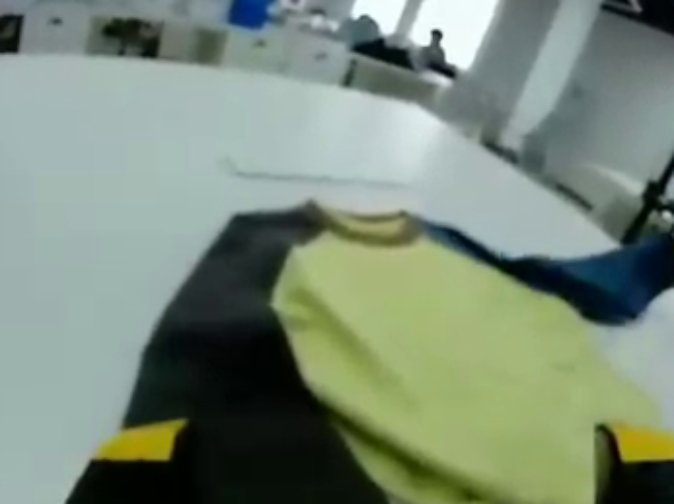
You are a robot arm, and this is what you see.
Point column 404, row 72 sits 255cm from the camera.
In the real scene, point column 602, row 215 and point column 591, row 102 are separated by 285cm, point to point.
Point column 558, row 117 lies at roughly 427cm from the camera.
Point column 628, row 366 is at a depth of 34cm.
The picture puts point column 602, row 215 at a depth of 198cm.
